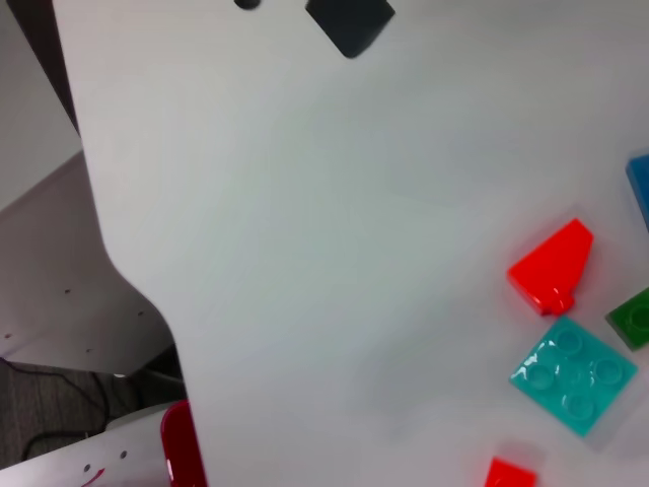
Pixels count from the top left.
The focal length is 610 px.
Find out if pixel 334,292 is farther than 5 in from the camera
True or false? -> True.
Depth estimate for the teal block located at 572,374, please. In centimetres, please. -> 21.2 cm.
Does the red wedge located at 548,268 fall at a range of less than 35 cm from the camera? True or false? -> True.
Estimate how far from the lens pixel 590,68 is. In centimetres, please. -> 24.5 cm.
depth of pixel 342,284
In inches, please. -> 9.9 in.
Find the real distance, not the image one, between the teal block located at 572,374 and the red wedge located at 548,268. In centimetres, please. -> 3.7 cm.
